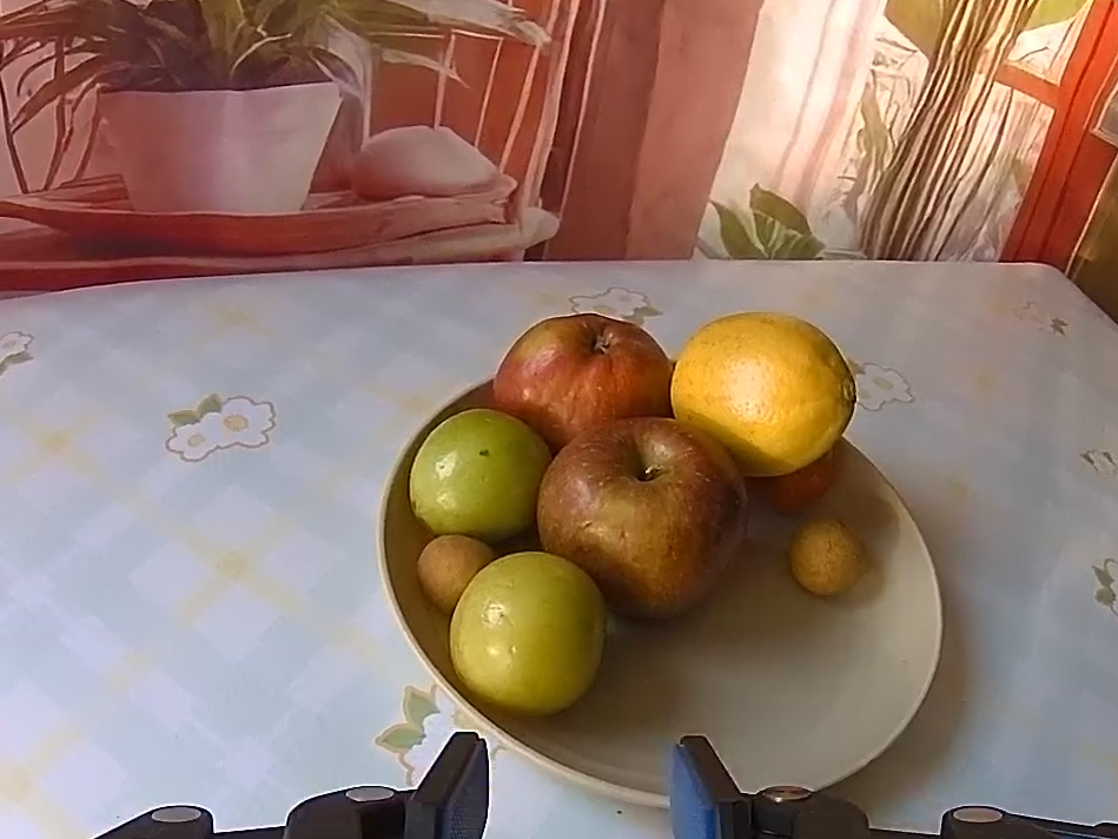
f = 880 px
**need distance the beige plate at x=798, y=687 to the large yellow citrus at x=758, y=378
(A) 10.4 centimeters
(B) 6.3 centimeters**
A

**gripper aperture needed for the large yellow citrus?
(A) 19.9 centimeters
(B) 5.8 centimeters
(C) 13.2 centimeters
(D) 8.8 centimeters**
B

**Tell me the distance from the camera to the large yellow citrus.
(A) 27.3 centimeters
(B) 13.3 centimeters
(C) 19.1 centimeters**
A

**distance from camera to the beige plate?
(A) 19.5 centimeters
(B) 13.2 centimeters
(C) 28.8 centimeters
(D) 42.6 centimeters**
C

